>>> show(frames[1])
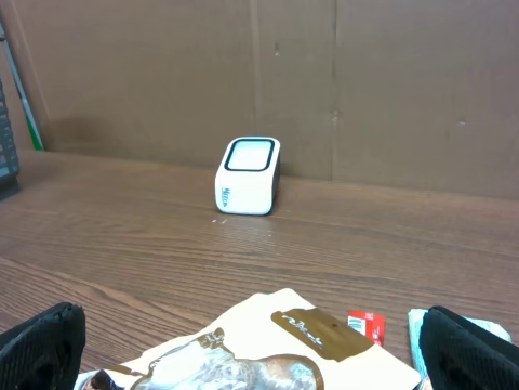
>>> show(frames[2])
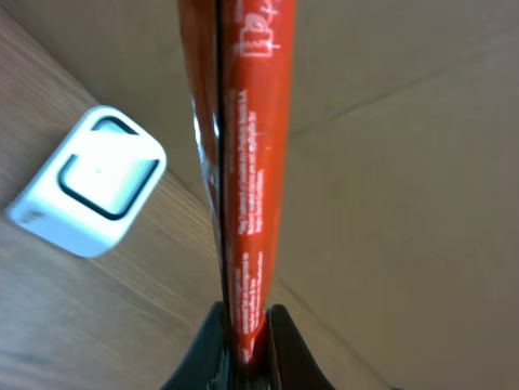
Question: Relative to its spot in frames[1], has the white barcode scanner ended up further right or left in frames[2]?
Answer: left

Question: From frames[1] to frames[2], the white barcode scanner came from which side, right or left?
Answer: right

